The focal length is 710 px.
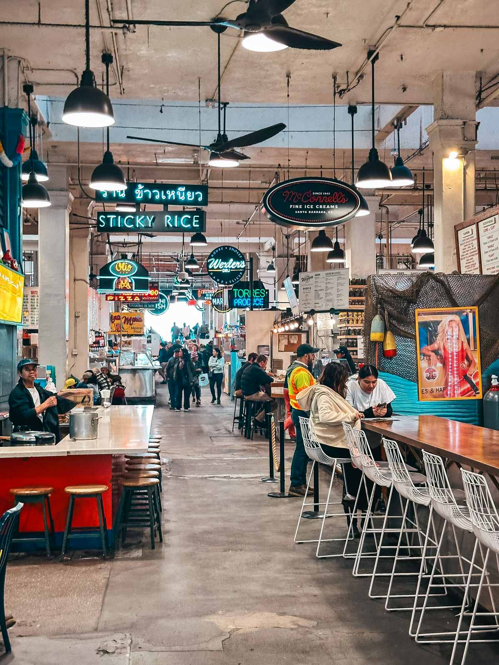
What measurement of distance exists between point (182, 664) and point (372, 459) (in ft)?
7.57

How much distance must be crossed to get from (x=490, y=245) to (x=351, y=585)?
406cm

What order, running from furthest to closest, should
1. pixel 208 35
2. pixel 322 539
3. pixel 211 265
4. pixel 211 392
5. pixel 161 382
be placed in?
pixel 161 382 > pixel 211 392 > pixel 211 265 > pixel 208 35 > pixel 322 539

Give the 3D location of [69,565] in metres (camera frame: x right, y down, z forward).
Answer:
(-1.49, 1.92, 5.86)

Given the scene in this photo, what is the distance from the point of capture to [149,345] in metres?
39.3

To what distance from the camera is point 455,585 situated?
4734 mm

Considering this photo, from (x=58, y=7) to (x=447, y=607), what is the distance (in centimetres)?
666

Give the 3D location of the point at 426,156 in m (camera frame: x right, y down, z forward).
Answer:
(3.43, -3.40, 13.77)

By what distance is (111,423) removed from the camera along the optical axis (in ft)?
25.7

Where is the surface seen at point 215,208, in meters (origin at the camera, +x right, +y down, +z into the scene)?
(-0.97, -3.58, 20.42)

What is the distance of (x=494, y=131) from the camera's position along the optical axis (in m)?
12.8

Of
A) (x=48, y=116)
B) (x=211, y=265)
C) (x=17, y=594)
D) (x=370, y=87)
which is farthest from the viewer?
(x=211, y=265)

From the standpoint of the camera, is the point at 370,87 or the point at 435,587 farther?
the point at 370,87

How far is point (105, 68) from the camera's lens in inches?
345

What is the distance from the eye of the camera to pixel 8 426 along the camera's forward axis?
8.09 meters

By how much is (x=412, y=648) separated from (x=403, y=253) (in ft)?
79.5

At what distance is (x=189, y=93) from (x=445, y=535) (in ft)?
23.1

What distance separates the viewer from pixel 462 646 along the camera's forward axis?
4.25m

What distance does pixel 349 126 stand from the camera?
1275 cm

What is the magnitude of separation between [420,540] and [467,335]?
2568 millimetres

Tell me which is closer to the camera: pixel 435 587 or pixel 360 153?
pixel 435 587

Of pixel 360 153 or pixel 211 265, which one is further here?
pixel 211 265

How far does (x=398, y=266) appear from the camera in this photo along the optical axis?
28.9 metres
